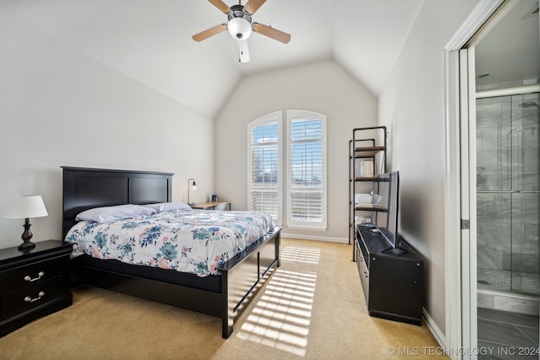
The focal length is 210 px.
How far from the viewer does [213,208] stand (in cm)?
468

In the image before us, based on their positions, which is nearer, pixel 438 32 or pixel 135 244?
pixel 438 32

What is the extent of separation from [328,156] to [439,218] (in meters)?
2.89

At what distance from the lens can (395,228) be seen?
6.56ft

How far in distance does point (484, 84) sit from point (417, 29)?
3.20 ft

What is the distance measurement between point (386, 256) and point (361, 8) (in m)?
2.74

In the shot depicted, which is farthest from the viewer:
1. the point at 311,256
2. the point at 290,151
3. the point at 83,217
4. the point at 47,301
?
the point at 290,151

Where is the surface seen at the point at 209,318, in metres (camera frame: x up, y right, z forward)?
(-1.27, -0.56, 1.97)

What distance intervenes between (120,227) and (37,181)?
1.17 m

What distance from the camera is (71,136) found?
2.69 m

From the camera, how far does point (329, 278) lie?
2766 mm

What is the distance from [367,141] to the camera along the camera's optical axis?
4.20m

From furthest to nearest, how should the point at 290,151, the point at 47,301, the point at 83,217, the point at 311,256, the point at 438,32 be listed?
1. the point at 290,151
2. the point at 311,256
3. the point at 83,217
4. the point at 47,301
5. the point at 438,32

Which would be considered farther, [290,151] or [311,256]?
[290,151]

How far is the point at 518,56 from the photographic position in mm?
1901

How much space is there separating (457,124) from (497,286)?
69.5 inches

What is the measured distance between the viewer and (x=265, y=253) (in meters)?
2.71

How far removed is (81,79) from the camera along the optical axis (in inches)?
109

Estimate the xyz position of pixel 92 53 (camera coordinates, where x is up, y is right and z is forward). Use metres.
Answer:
(1.68, -2.35, 2.84)

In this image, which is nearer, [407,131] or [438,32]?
[438,32]

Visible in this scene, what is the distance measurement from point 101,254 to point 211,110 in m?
3.80

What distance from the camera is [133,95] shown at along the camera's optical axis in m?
3.44

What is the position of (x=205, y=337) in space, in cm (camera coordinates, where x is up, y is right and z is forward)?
(-126, -52, 172)
